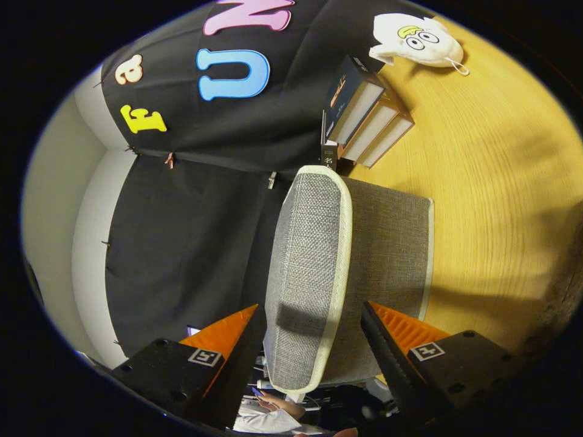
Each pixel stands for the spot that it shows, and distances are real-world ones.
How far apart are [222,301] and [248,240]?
420 mm

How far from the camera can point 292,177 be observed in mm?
1133

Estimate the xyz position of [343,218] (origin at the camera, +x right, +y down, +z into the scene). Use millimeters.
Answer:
(38, 0, 143)

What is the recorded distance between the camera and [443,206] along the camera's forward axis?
0.193m

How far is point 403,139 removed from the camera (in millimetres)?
293

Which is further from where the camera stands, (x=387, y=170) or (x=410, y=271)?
(x=387, y=170)

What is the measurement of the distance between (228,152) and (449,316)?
4.000 ft

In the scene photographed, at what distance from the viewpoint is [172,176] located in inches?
44.85

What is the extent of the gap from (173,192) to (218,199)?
335 mm

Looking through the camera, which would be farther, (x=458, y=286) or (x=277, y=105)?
(x=277, y=105)

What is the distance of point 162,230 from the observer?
1.030 metres

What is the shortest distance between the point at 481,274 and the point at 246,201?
3.637ft

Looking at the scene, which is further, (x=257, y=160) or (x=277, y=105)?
(x=257, y=160)

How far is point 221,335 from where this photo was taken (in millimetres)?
91

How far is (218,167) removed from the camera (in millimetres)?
1170

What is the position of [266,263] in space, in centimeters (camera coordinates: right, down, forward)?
(-13.5, 27.4, 103.2)

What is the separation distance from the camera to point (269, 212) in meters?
1.109

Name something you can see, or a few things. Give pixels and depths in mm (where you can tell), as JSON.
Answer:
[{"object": "grey fabric storage box", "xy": [387, 243], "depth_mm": 187}, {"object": "wooden worktop", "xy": [497, 182]}]
